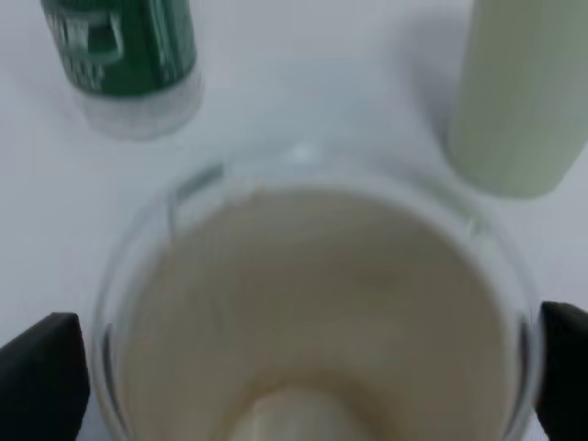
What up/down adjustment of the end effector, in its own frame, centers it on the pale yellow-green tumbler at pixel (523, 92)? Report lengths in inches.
1.5 up
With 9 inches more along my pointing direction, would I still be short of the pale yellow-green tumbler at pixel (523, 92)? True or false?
False.
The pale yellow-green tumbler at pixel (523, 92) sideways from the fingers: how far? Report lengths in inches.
3.2 to the right
